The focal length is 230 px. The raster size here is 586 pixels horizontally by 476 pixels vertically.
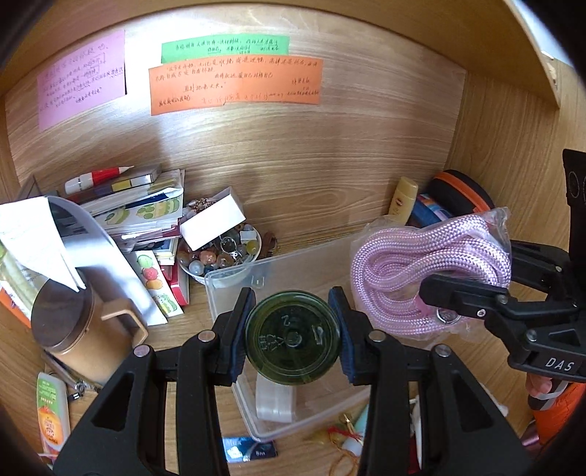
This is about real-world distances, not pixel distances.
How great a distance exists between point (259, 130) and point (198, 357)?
0.842 feet

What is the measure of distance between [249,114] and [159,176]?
0.420 ft

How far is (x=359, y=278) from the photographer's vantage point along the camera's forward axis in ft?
0.509

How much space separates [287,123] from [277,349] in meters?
0.259

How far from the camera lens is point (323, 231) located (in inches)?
15.21

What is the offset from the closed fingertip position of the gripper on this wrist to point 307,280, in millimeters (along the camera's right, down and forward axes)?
(17, 19, 143)

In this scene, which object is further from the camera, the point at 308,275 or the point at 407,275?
the point at 308,275

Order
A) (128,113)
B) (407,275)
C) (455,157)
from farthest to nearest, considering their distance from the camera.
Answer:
1. (455,157)
2. (128,113)
3. (407,275)

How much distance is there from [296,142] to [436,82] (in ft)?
0.938

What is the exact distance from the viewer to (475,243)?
0.307ft

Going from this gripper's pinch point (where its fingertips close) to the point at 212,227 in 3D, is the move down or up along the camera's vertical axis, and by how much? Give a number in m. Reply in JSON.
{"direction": "up", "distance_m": 0.044}

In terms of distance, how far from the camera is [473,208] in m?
0.290

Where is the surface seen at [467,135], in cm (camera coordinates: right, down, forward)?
(34.4, -20.1, 31.1)

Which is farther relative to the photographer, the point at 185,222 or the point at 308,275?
the point at 308,275

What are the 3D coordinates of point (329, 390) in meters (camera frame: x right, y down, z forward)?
(0.037, 0.157, 0.188)

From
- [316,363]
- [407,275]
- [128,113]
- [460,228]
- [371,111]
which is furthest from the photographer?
[371,111]

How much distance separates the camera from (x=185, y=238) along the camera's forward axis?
0.226 m

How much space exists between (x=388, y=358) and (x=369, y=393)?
10.0 centimetres

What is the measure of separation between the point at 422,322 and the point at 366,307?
0.045 m

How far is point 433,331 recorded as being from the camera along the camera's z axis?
0.380 ft

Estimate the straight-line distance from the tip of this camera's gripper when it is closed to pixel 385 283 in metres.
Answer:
0.063

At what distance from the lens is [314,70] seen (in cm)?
22.0

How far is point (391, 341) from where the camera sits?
7.2cm

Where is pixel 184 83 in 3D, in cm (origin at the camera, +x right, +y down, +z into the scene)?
(-11.9, -16.9, 18.4)

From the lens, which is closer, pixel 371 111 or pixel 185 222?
pixel 185 222

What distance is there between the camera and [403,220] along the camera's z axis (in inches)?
14.75

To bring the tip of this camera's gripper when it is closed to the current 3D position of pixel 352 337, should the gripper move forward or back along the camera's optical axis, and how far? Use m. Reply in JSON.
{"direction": "back", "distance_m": 0.053}
